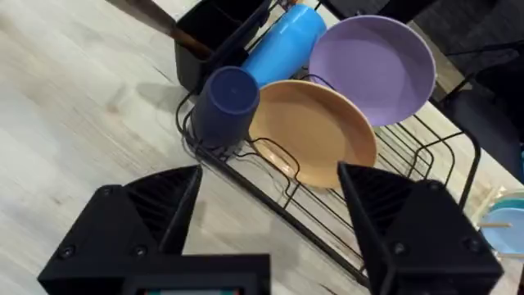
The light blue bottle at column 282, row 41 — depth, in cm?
41.5cm
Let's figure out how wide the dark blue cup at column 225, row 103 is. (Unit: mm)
60mm
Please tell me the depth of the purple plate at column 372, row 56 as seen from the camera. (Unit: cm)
42.8cm
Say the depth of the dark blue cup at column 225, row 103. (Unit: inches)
11.2in
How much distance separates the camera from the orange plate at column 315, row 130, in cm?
38.6cm
